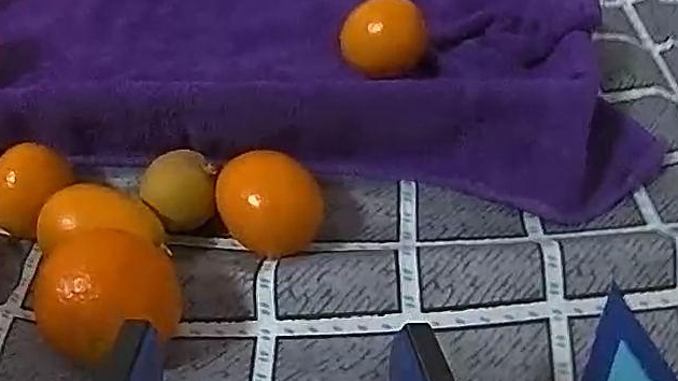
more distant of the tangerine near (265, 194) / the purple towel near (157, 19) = the purple towel
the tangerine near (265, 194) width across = 3.6 centimetres
